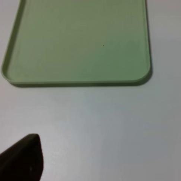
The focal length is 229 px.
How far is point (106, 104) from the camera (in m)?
0.385
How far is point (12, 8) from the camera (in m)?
0.500
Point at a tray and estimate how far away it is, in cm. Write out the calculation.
Position in the image: (78, 41)
Endpoints: (8, 43), (149, 43)
Apparent size = 149 - 8 = 141 px
Real size ≈ 26.8 cm
Depth = focal length × real size / apparent size = 229 × 26.8 / 141 = 43.5 cm
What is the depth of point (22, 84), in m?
0.407
